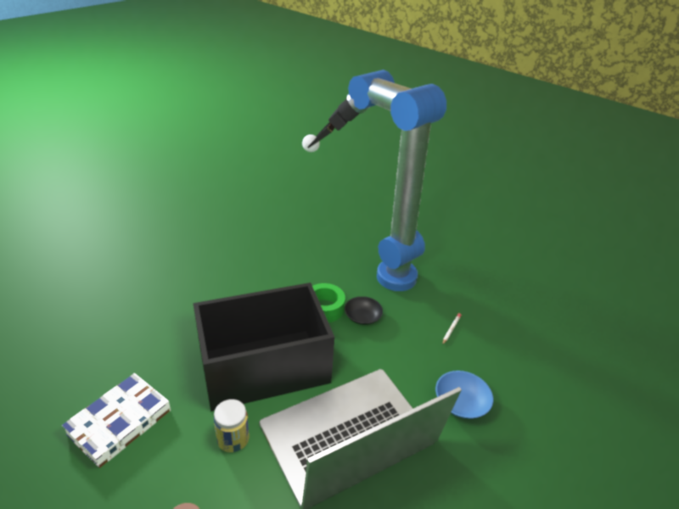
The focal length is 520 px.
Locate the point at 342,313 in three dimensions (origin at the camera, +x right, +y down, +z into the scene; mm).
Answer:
(9, 171, 1514)

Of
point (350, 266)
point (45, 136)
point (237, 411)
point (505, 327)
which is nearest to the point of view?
point (237, 411)

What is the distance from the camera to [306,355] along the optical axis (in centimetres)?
122.6

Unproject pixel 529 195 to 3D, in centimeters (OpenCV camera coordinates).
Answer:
(76.8, -23.9, 212.1)

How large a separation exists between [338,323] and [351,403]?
0.918 feet

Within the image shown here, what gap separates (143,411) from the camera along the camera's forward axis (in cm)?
118.8

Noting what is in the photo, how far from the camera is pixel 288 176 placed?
2126mm

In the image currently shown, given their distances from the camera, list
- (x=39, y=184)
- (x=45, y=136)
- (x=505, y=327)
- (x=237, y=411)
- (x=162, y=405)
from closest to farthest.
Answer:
(x=237, y=411)
(x=162, y=405)
(x=505, y=327)
(x=39, y=184)
(x=45, y=136)

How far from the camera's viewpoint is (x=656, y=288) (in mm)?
1697

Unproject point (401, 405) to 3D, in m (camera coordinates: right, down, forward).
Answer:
(0.151, 0.365, 1.270)

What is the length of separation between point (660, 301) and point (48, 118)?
8.524 feet

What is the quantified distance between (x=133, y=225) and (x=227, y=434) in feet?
3.17

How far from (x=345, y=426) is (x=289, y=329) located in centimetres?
32.8

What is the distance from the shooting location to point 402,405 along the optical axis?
1268 mm

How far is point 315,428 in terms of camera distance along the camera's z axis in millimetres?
1205

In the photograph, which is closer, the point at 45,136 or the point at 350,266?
the point at 350,266

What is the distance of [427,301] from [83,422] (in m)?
0.96

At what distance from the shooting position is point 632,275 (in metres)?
1.75

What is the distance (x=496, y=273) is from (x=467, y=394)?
52.5 cm

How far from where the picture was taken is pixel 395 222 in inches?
59.30

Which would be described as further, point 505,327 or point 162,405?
point 505,327

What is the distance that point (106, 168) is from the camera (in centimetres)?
209.5
